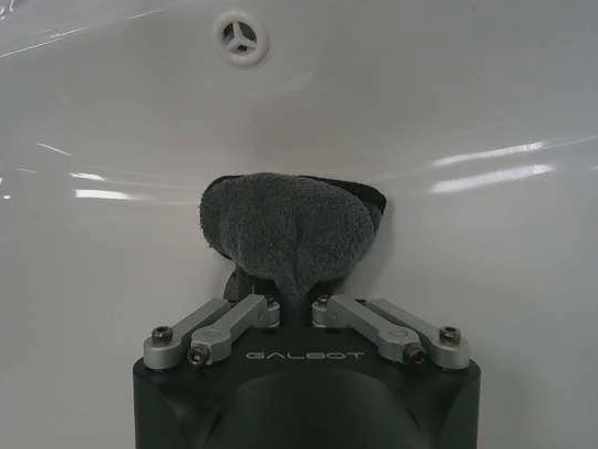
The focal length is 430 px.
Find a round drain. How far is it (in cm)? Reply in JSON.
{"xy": [241, 35], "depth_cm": 21.7}
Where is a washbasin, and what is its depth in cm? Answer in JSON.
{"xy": [436, 65], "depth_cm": 19.7}
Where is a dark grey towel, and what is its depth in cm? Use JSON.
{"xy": [297, 232], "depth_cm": 16.9}
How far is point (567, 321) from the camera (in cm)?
16.6
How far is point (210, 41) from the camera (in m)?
0.223
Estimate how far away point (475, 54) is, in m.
0.188
